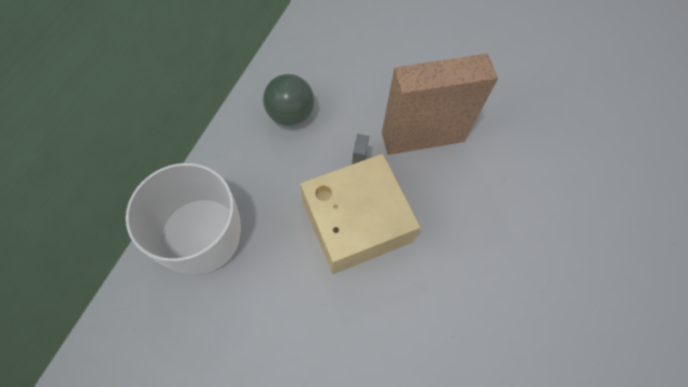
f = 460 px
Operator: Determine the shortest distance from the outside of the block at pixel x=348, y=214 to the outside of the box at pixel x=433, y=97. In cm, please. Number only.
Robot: 3
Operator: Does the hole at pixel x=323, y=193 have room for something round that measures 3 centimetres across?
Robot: No
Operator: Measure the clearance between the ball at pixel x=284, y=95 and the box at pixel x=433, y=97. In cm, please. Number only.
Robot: 9
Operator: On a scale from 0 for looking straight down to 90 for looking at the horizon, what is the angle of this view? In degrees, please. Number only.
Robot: 24
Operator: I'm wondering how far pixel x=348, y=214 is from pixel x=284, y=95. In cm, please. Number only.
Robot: 17
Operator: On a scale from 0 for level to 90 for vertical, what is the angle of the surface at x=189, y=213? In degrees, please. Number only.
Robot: 0
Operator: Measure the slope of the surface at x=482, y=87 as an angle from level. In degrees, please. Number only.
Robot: 90
